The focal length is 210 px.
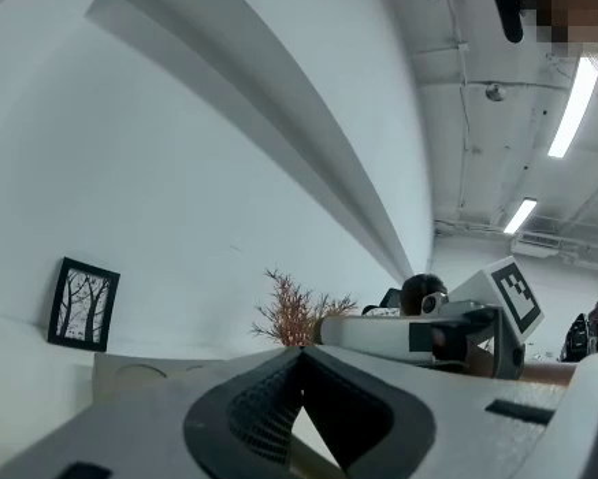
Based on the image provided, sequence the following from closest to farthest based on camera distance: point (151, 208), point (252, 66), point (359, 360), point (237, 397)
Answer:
point (237, 397) → point (359, 360) → point (151, 208) → point (252, 66)

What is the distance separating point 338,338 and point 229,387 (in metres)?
0.078

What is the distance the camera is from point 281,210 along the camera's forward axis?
2.247 ft

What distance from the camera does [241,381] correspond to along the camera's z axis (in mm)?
70

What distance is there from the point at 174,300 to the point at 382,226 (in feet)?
4.097

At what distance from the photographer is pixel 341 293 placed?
3.770ft

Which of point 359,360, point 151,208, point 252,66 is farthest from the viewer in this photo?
point 252,66

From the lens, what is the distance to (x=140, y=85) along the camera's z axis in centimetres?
30.4

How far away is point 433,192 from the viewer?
3.381 m

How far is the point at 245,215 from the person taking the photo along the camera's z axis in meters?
0.573

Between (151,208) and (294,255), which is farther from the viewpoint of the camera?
(294,255)

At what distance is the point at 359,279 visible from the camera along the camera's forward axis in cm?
135.1

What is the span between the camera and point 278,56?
0.406 m

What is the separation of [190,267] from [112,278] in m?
0.176

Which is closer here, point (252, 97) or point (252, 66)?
point (252, 66)

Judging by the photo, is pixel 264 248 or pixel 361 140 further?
pixel 361 140

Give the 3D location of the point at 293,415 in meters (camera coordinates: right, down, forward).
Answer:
(-0.003, 0.093, 0.089)

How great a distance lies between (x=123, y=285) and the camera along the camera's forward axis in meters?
0.340

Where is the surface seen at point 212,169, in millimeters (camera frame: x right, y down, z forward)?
(-212, -175, 475)

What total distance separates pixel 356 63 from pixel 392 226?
0.918 meters

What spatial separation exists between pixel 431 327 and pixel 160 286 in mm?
493

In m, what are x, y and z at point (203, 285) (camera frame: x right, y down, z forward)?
(-0.243, 0.116, 0.489)

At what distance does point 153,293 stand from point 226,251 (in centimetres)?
21.0
